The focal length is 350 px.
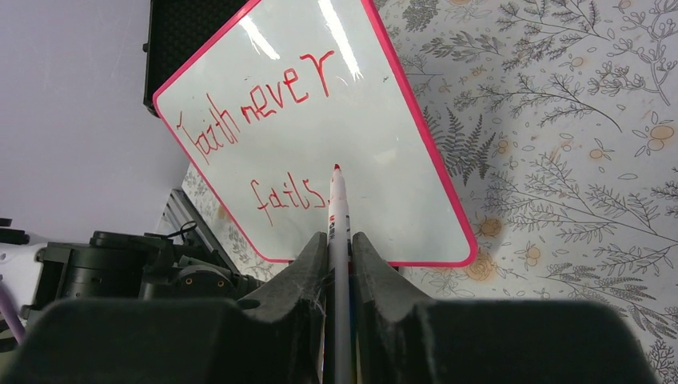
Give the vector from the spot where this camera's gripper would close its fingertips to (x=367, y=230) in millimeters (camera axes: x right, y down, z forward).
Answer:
(27, 18, 211)

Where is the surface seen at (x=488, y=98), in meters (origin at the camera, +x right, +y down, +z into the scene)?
(0.154, -0.102, 0.363)

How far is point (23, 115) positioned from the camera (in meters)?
0.706

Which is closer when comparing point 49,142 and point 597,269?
point 597,269

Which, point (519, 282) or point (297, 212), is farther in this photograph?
point (297, 212)

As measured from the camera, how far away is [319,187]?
0.362 m

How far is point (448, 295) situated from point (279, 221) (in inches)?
8.68

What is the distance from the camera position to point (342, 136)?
11.93 inches

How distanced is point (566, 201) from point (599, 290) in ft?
0.246

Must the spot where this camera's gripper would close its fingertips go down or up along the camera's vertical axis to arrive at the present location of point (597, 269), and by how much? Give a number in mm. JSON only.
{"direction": "down", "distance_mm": 39}

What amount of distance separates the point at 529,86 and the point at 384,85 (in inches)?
6.89

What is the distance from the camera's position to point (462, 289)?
0.340 metres

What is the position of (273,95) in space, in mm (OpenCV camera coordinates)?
(-63, -93, 320)

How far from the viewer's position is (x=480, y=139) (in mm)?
359

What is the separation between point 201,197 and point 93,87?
1.079 ft

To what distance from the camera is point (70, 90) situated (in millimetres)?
733

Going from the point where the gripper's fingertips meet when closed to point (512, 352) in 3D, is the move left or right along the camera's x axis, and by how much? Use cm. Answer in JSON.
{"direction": "right", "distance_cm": 1.6}

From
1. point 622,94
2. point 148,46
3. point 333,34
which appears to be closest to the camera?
point 333,34

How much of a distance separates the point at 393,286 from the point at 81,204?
0.990 m

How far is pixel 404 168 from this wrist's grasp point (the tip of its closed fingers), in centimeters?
15.2

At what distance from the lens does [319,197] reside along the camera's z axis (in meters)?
0.370

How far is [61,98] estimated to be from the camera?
0.730 meters

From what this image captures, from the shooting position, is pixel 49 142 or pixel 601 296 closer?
pixel 601 296

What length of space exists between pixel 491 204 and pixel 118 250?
1.111 feet

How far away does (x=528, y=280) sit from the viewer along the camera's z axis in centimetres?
30.1

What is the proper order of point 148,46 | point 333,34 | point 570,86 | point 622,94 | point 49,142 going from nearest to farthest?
point 333,34
point 622,94
point 570,86
point 148,46
point 49,142

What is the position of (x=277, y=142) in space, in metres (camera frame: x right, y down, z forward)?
(-0.067, -0.055, 0.357)
